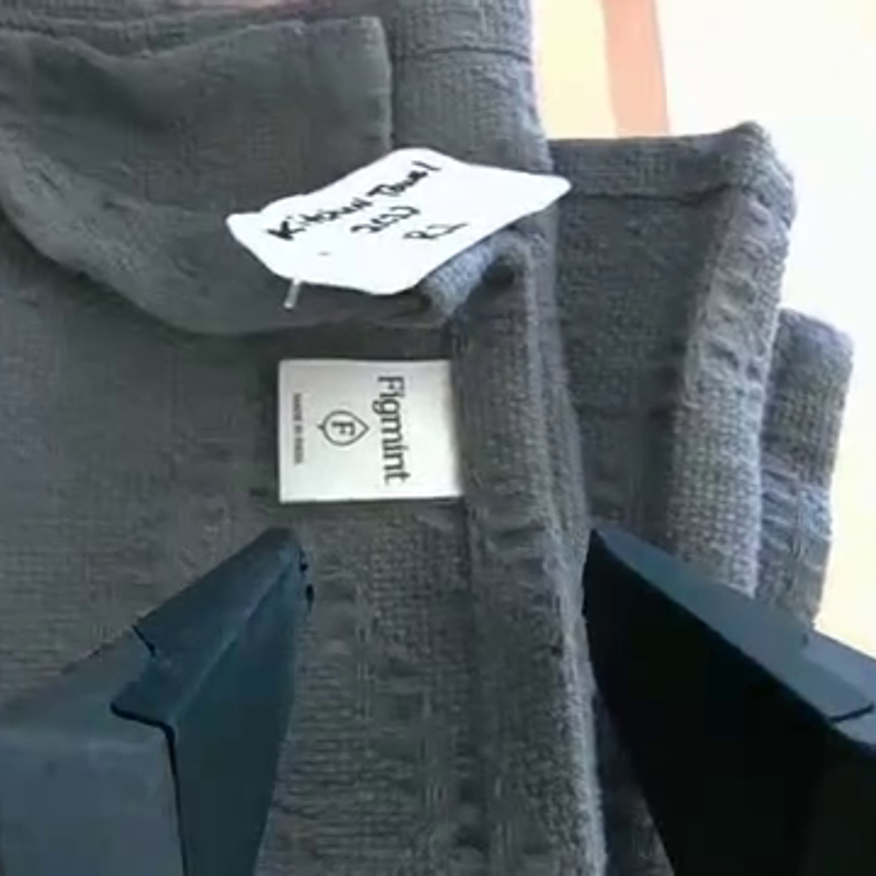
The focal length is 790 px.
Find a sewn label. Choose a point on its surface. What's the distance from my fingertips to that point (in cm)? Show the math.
Where the fingertips would meet: at (469, 575), depth ≈ 10.9 cm
Sewn label: at (373, 431), depth ≈ 15.3 cm
Forward = object depth − fingertip depth = 15.3 − 10.9 = 4.4 cm
Right of the fingertips ≈ -1.4 cm
Down from the fingertips ≈ -2.0 cm
Straight-line distance = √(forward² + right² + down²) = √(4.4² + (-1.4)² + (-2.0)²) = 5.0 cm
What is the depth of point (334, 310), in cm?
15.4
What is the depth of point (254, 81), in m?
0.171
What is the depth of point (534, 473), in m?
0.145
